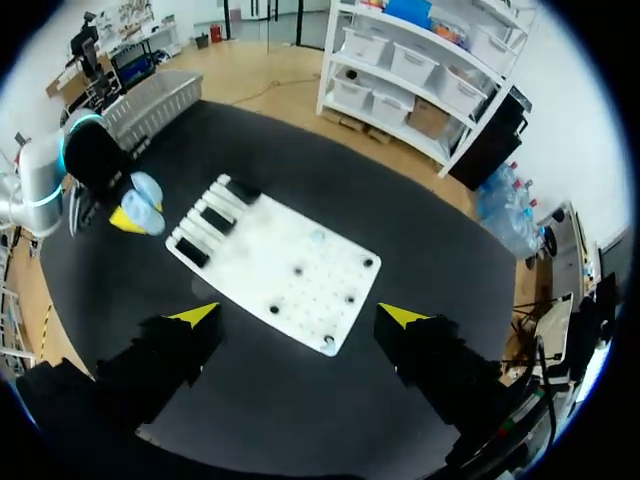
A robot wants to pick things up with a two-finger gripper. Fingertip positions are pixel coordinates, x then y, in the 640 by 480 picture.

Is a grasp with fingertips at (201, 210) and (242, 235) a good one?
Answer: Yes

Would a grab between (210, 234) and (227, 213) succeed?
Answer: Yes

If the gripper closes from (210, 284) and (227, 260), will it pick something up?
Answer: No

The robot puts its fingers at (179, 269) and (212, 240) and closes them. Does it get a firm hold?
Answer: Yes

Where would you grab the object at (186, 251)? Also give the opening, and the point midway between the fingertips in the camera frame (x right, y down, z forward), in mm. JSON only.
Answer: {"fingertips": [[187, 267], [203, 243]], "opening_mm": 42, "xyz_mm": [-159, 32, 272]}

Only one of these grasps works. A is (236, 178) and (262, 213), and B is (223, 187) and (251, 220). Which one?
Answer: A

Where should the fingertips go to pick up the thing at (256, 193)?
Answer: [[234, 210], [255, 186]]

